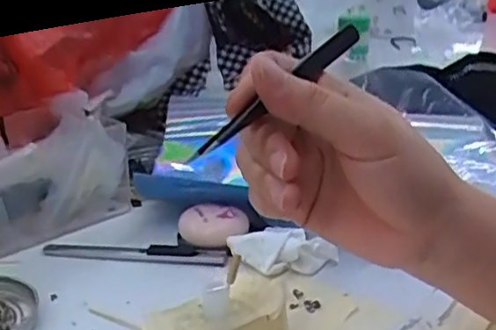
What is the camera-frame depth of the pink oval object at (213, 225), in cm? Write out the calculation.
Edges: (177, 225), (249, 225)
Real size across the view ≈ 5.1 cm
Size in pixels = 249 − 177 = 72 px
Focal length ≈ 620 px
Depth = focal length × real size / size in pixels = 620 × 5.1 / 72 = 43.9 cm
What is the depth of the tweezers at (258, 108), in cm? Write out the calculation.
Edges: (189, 163), (356, 27)
Real size across the view ≈ 9.5 cm
Size in pixels = √((356 − 189)² + (163 − 27)²) = 215 px
Depth = focal length × real size / size in pixels = 620 × 9.5 / 215 = 27.4 cm
